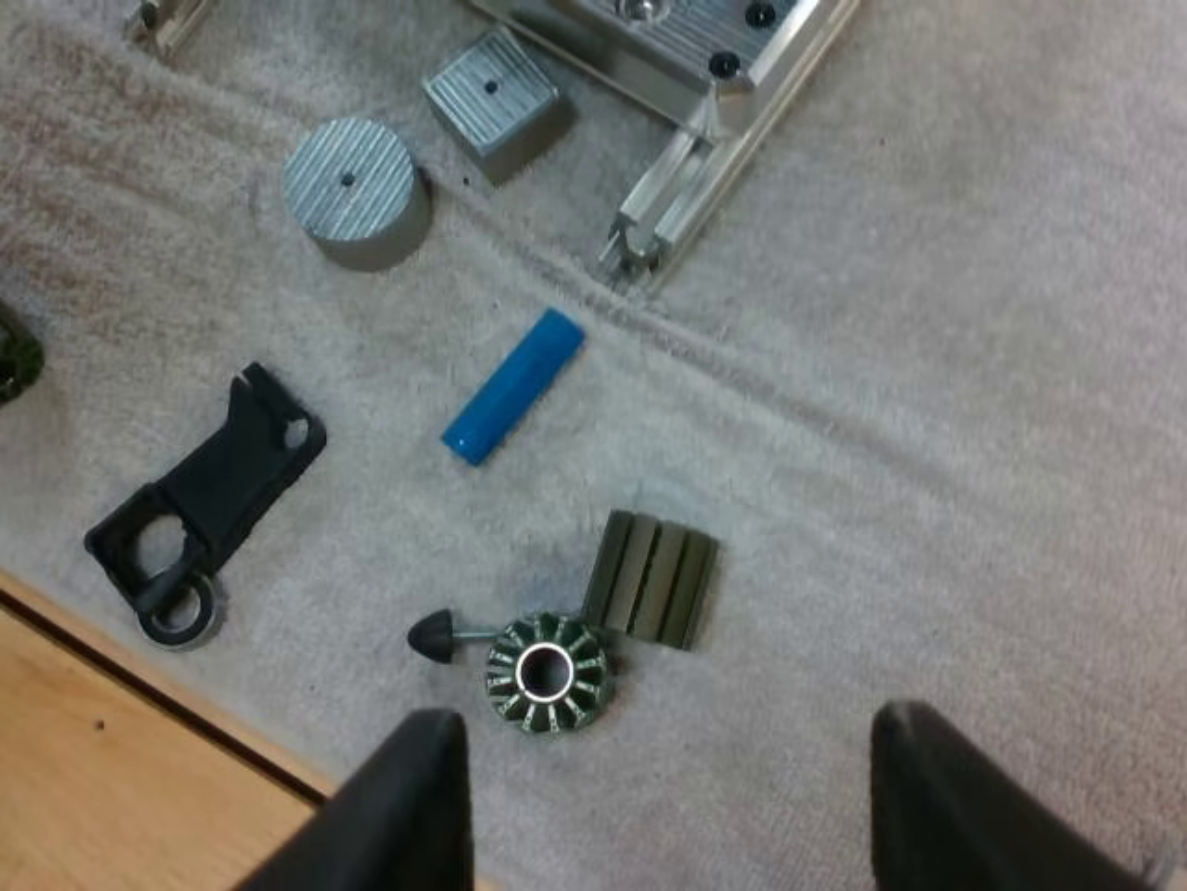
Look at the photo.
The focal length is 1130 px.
**Please tell me the depth of the loose cylinder seen at column 514, row 387 as seen from the camera. Answer in inches. Return JSON.**
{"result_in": 16.4}

**Give your best guess for how wide the loose cylinder seen at column 514, row 387 is. Answer in inches. Return JSON.**
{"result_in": 0.7}

